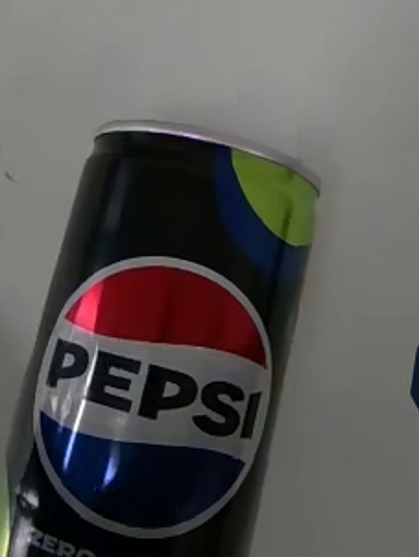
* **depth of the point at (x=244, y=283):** 139 mm.
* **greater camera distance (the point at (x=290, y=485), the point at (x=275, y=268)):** The point at (x=290, y=485).
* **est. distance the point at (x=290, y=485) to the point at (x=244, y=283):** 66 mm.
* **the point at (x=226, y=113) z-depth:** 190 mm.
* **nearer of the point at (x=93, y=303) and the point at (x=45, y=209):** The point at (x=93, y=303).
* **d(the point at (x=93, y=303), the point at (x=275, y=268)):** 36 mm.
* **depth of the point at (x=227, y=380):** 137 mm.
